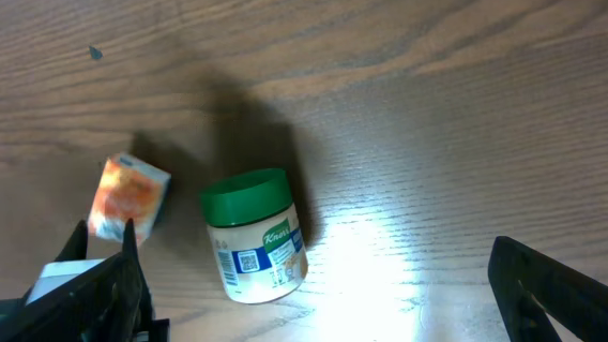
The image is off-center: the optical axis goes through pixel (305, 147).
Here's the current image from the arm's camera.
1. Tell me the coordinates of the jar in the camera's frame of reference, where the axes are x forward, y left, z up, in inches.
(9.1, 1.5, -1.4)
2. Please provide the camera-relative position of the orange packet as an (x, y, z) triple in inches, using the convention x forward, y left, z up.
(11.4, 5.7, -1.2)
